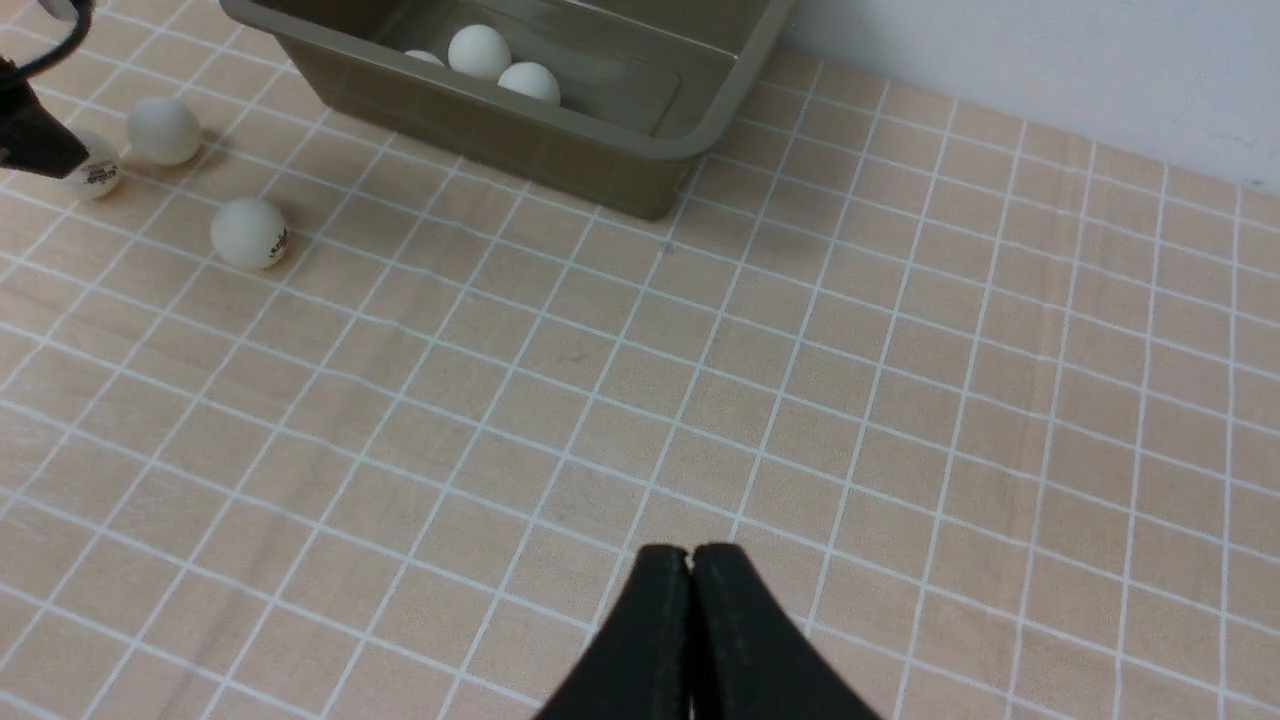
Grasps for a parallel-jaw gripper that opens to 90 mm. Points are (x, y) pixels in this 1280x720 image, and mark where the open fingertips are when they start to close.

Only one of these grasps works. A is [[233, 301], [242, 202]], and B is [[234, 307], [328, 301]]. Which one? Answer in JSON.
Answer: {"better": "A", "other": "misses"}

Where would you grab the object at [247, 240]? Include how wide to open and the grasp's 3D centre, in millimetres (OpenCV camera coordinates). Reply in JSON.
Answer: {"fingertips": [[203, 268], [308, 228]], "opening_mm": 60, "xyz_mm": [-231, -74, 523]}

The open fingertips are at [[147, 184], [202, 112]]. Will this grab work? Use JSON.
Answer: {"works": true}

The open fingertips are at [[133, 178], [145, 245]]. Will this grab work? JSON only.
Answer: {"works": false, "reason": "misses"}

